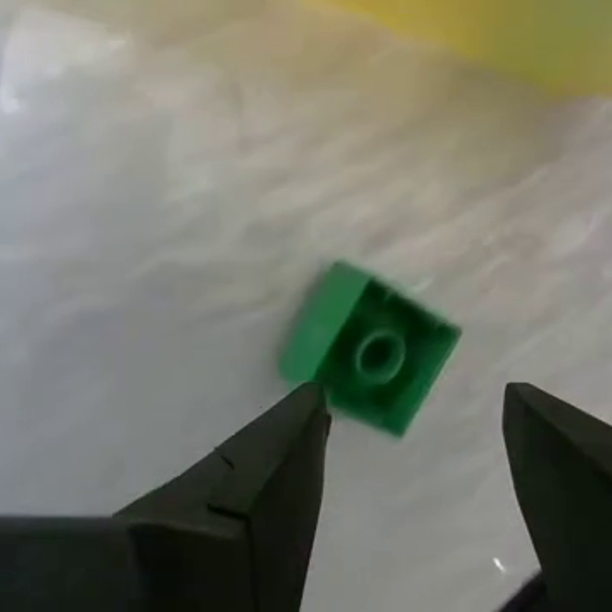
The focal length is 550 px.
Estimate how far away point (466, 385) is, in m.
0.18
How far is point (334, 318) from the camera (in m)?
0.14
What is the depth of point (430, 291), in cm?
16.4
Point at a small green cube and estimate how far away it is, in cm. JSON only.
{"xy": [371, 342], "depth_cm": 14.7}
